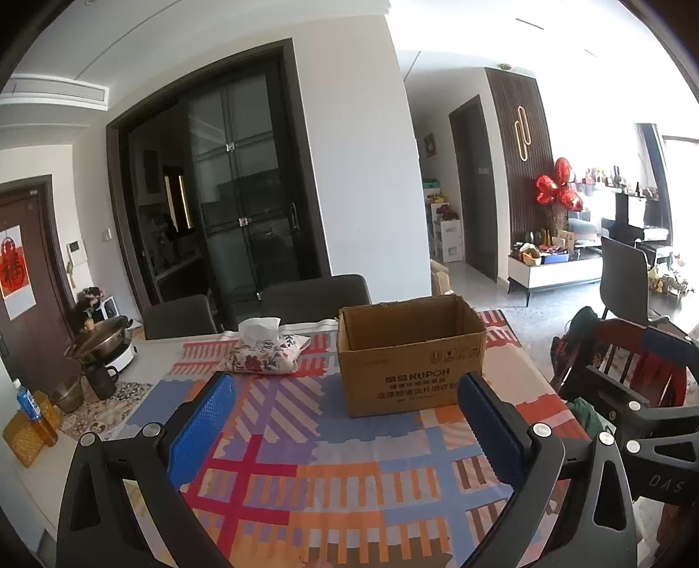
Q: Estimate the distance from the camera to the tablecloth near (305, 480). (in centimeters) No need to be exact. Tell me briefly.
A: 32 centimeters or so.
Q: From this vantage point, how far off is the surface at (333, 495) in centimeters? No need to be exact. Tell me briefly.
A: Its depth is about 30 centimeters.
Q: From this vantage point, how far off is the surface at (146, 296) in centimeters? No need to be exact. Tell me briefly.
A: I'd say 168 centimeters.
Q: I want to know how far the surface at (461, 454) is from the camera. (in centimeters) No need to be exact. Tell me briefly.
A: That's 32 centimeters.
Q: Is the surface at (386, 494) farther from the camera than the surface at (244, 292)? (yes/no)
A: no
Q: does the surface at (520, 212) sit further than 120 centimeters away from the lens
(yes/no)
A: yes
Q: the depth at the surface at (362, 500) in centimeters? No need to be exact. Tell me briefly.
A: The camera is 28 centimeters from the surface at (362, 500).
